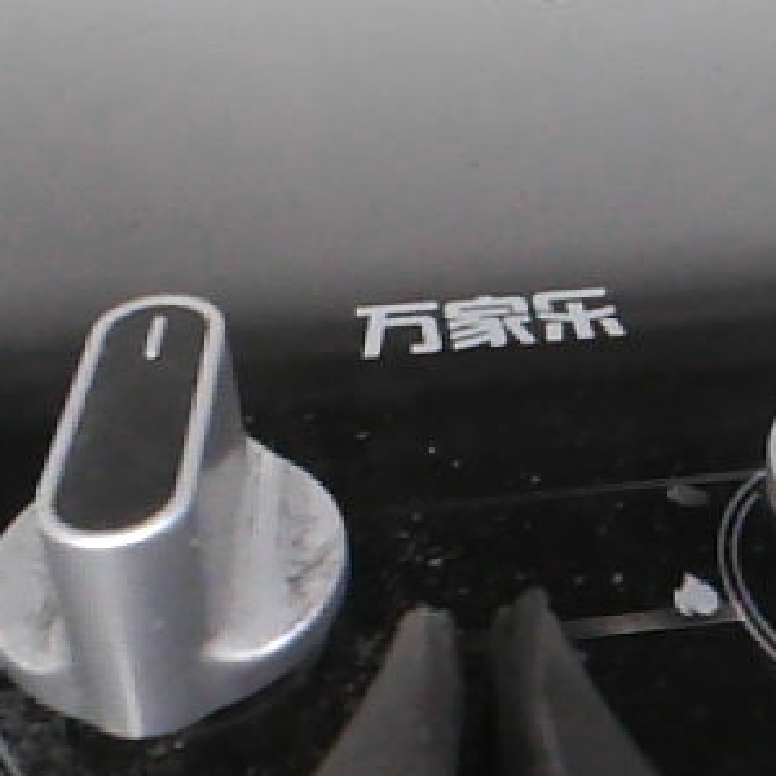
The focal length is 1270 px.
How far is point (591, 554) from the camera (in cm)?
18.2
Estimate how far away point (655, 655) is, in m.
0.167
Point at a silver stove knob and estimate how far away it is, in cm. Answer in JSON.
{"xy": [172, 572], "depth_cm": 13.0}
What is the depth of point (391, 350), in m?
0.227
